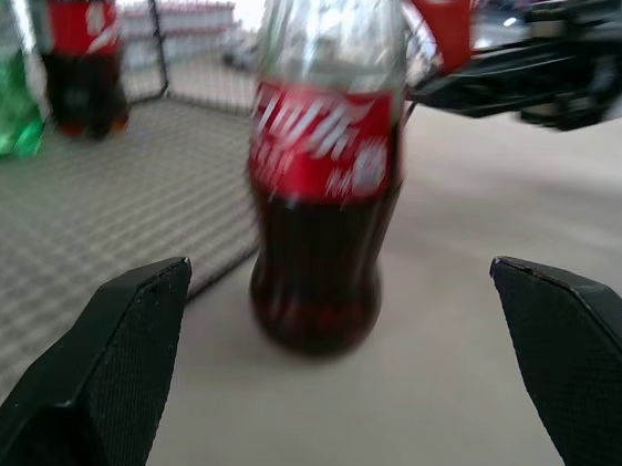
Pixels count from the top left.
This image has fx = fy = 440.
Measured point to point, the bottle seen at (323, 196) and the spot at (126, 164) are 232 mm apart.
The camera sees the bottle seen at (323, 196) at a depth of 146 mm.
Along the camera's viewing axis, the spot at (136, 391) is 69 mm out.
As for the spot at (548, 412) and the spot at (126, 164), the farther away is the spot at (126, 164).
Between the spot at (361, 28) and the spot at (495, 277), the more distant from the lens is the spot at (361, 28).
